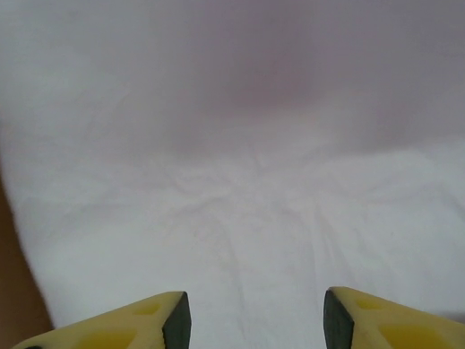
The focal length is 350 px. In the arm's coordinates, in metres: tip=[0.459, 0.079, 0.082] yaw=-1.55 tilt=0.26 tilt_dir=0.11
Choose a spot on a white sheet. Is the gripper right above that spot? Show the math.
White sheet: at (249, 131)
Going straight down, the gripper lands at: (258, 242)
Error right in the image ≈ -0.002 m
Error up in the image ≈ 0.043 m
Image right, in the arm's axes = (cos(yaw), sin(yaw)) = (cos(-1.55), sin(-1.55)) = (0.021, -1.000)
Image up, in the arm's axes = (-sin(yaw), cos(yaw)) = (1.000, 0.021)
Move = error right × image right + error up × image up = -0.002 × (0.021, -1.000) + 0.043 × (1.000, 0.021) = (0.043, 0.003) m
New position = tip + move = (0.459, 0.079) + (0.043, 0.003) = (0.502, 0.082) m
Length of the move = √(0.043² + 0.003²) = 0.043 m
Lined up (within 0.02 m)? 0.043 ≥ 0.02, so no
